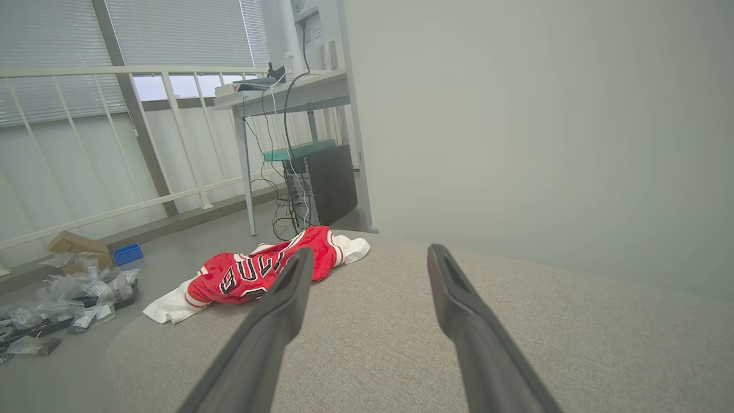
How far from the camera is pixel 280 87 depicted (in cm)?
106.2

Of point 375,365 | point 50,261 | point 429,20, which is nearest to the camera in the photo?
point 375,365

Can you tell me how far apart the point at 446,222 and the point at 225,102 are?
1.22 metres

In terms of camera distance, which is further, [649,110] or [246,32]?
[246,32]

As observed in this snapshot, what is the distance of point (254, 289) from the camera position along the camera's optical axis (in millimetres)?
376

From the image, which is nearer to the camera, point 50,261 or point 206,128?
point 50,261

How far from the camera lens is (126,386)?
315 mm

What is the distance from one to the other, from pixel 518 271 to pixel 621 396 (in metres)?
0.21

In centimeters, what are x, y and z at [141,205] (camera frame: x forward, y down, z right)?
(188.9, -15.5, -152.3)

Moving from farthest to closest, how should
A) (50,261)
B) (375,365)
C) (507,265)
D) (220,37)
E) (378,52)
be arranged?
(220,37), (50,261), (378,52), (507,265), (375,365)

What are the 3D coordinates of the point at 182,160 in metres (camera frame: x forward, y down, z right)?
(2.090, -0.505, -1.371)

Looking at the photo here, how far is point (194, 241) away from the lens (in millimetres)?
1859

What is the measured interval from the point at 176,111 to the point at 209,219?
2.656 ft

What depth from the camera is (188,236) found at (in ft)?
6.50

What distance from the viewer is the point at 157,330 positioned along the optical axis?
1.300ft

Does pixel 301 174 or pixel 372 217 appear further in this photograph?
pixel 301 174

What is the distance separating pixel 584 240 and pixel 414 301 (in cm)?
48.2

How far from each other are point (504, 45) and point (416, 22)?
221 millimetres

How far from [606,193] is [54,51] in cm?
252.0

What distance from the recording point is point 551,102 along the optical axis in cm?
55.2

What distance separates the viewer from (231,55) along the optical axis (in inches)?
85.56

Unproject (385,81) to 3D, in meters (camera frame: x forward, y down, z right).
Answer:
(0.766, -0.401, 0.050)

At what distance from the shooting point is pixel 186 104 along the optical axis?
2.04 m
